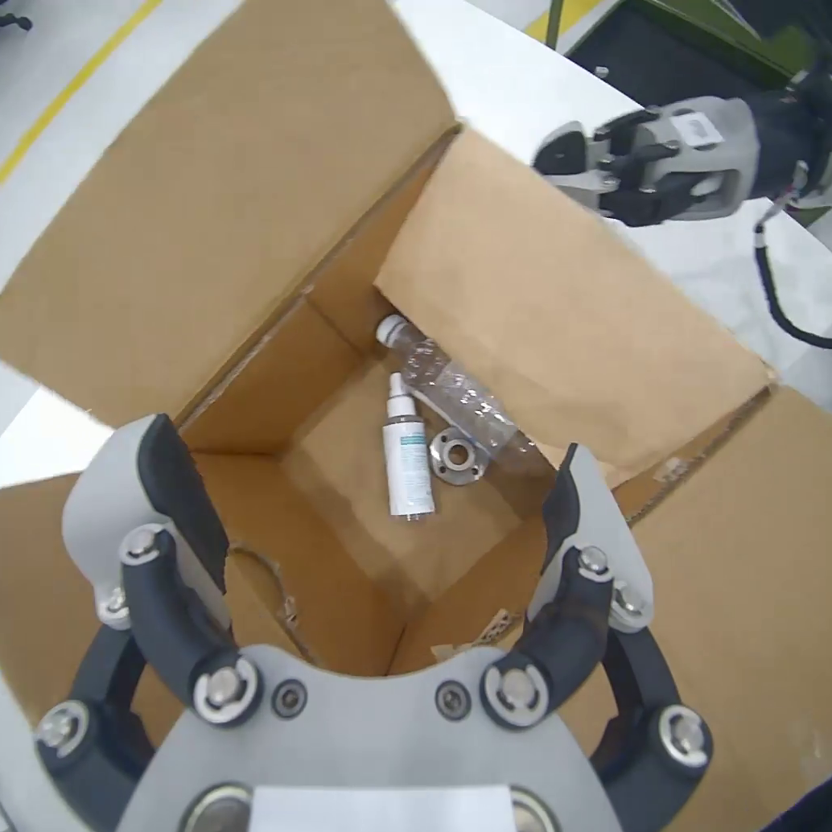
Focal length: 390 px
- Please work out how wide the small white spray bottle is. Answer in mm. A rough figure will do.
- 40 millimeters
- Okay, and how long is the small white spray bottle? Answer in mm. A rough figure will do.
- 135 millimeters
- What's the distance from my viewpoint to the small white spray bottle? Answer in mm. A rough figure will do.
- 347 millimeters
